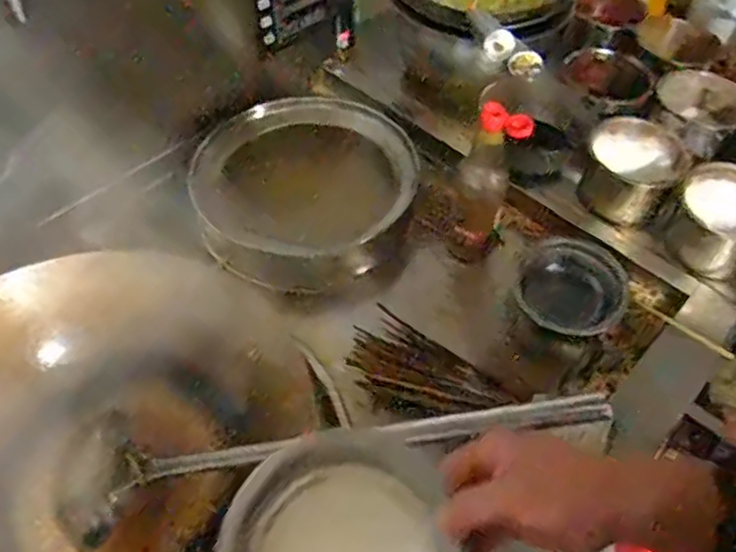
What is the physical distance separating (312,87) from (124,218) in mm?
375

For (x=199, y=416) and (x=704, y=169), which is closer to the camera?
(x=199, y=416)

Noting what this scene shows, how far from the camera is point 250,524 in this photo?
41.2 centimetres

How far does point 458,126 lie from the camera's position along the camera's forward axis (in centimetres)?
107.3

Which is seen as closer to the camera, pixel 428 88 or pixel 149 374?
pixel 149 374

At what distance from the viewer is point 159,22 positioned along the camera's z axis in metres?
0.798

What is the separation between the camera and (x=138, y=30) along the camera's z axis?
0.783 metres

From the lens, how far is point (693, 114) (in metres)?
0.933

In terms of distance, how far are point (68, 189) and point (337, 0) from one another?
500mm

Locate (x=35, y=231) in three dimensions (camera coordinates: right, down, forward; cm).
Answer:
(-41.7, -5.7, 83.3)

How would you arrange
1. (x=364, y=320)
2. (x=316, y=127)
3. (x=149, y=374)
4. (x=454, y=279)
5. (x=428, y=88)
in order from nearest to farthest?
(x=149, y=374) < (x=364, y=320) < (x=454, y=279) < (x=316, y=127) < (x=428, y=88)

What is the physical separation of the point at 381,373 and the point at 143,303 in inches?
10.35

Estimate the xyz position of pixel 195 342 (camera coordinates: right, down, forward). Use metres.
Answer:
(-0.183, 0.070, 0.703)

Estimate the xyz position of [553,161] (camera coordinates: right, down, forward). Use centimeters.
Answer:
(25.3, -15.5, 85.9)

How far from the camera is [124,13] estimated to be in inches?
29.76

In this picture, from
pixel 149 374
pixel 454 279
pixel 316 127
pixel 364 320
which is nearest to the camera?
pixel 149 374

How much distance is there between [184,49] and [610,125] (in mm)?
579

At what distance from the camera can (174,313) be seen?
704mm

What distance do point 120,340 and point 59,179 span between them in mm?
267

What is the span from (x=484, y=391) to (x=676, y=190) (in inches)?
13.77

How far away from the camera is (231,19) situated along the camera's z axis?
89.8 cm

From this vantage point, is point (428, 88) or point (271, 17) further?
point (428, 88)

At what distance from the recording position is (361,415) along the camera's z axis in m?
0.766
